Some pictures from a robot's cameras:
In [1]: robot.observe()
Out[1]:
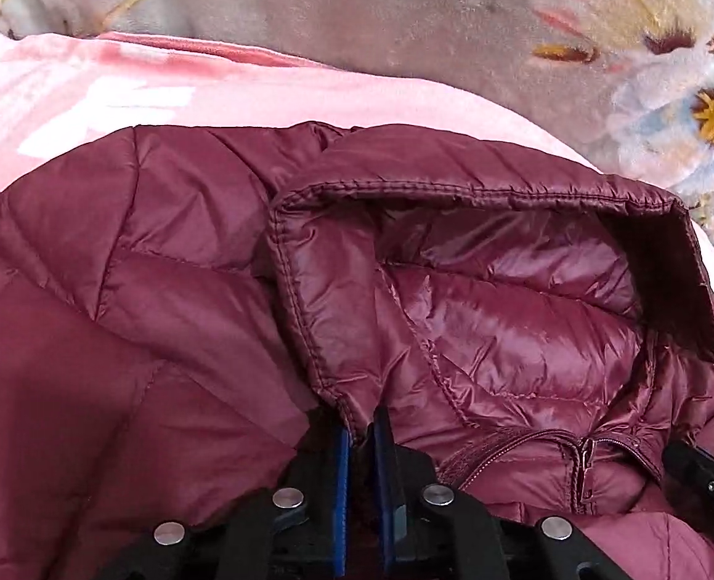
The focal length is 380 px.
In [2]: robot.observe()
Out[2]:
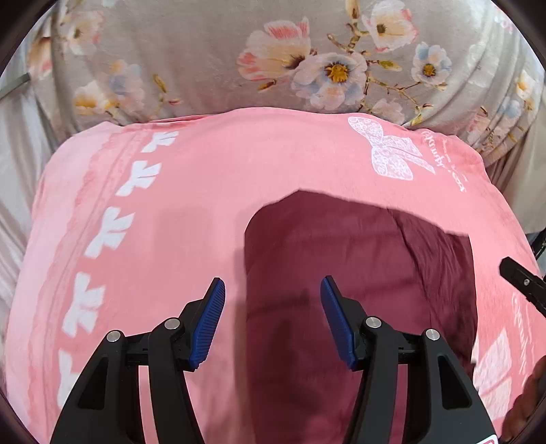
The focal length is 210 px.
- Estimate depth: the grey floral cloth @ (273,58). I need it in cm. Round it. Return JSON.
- {"result_cm": 40}
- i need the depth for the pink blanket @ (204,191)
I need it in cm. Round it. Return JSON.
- {"result_cm": 38}
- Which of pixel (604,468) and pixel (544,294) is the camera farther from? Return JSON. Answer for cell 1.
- {"result": "pixel (544,294)"}
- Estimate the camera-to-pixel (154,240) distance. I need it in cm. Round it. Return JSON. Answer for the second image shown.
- {"result_cm": 31}
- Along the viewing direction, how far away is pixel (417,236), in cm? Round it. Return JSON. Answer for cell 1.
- {"result_cm": 15}
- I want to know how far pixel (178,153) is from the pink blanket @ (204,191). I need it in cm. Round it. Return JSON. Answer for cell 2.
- {"result_cm": 17}
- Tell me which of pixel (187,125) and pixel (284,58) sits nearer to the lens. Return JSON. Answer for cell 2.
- {"result": "pixel (284,58)"}
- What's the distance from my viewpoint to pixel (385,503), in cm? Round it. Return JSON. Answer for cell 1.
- {"result_cm": 7}
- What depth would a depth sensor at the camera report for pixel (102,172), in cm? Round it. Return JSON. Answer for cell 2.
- {"result_cm": 39}
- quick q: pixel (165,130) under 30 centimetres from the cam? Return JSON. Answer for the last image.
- {"result": false}
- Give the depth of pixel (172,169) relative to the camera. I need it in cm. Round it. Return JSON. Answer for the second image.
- {"result_cm": 42}
